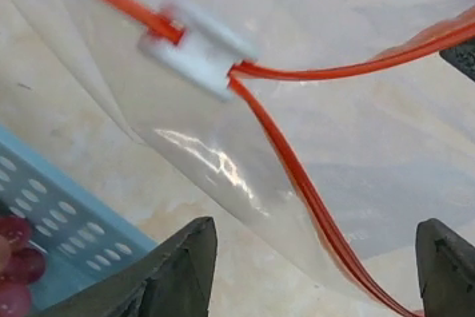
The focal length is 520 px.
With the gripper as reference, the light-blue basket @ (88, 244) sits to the left.
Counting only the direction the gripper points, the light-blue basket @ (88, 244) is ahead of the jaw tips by 4.7 centimetres.
